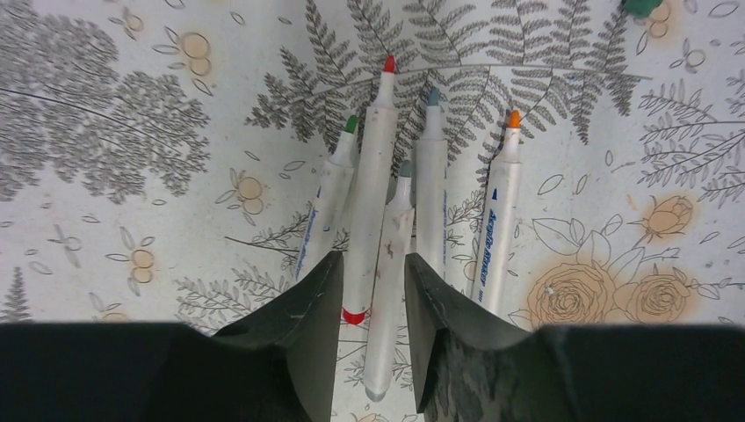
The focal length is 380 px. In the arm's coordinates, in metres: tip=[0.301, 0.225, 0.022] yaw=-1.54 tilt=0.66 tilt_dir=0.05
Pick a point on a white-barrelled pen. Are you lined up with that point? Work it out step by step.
White-barrelled pen: pixel (329, 200)
Where the gripper would land if lowered vertically: (374, 254)
Gap right in the picture ≈ -0.018 m
Gap up in the picture ≈ 0.024 m
Picture right, in the arm's axes = (cos(yaw), sin(yaw)) = (cos(-1.54), sin(-1.54)) = (0.031, -1.000)
Picture up, in the arm's axes = (-sin(yaw), cos(yaw)) = (1.000, 0.031)
Move = gap right * picture right + gap up * picture up = -0.018 * (0.031, -1.000) + 0.024 * (1.000, 0.031) = (0.023, 0.019) m
Target = tip + move = (0.301, 0.225) + (0.023, 0.019) = (0.324, 0.244) m
Distance to move = sqrt(0.023^2 + 0.019^2) = 0.030 m
Lined up (within 0.02 m)? 0.030 >= 0.02, so no
